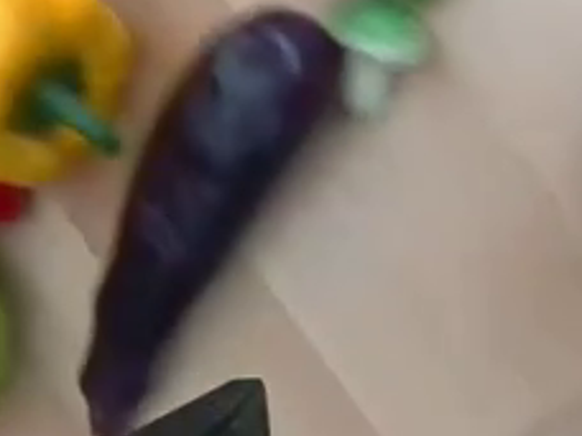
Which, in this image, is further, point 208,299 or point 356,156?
point 208,299

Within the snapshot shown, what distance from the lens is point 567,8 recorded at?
0.244 m

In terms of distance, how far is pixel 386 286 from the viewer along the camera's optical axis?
27.5 cm

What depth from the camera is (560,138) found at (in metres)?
0.249

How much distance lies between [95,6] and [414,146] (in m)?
0.101

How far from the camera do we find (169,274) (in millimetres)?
262

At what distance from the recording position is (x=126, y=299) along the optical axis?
27.1cm

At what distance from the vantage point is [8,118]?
0.823 ft

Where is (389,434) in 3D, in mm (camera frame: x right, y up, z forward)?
(34, -74, 279)

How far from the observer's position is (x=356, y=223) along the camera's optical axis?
0.277 m

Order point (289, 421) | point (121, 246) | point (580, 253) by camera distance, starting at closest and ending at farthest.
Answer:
point (580, 253) → point (121, 246) → point (289, 421)

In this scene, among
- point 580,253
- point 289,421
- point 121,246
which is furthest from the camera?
point 289,421

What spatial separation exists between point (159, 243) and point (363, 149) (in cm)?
7.0

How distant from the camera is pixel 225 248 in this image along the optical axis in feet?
0.860

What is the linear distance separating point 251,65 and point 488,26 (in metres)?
0.073

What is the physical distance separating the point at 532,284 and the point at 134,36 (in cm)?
15.7

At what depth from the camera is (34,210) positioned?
1.058 feet

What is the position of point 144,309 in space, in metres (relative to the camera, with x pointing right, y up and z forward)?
(-0.044, -0.029, 0.270)

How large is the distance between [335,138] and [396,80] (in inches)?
1.10

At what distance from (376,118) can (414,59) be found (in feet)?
0.073

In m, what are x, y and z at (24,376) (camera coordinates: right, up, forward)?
(-0.097, -0.060, 0.332)

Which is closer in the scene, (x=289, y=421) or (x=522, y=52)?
(x=522, y=52)

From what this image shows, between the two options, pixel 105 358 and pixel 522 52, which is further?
pixel 105 358
